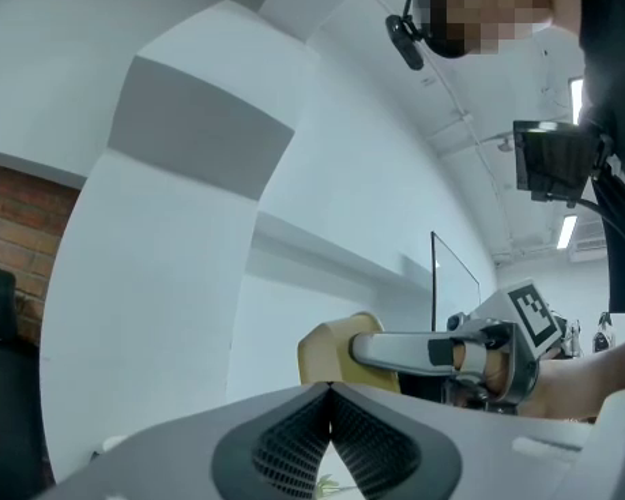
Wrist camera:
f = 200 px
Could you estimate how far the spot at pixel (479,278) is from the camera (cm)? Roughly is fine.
Around 234 centimeters
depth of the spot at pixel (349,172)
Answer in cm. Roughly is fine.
Around 86 centimeters
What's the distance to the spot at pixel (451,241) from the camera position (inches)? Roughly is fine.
Around 64 inches
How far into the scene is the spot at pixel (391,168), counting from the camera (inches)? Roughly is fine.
Around 45 inches
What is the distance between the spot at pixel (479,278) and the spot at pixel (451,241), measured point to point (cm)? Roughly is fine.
Around 137 centimeters
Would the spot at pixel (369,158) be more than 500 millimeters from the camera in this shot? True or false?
True
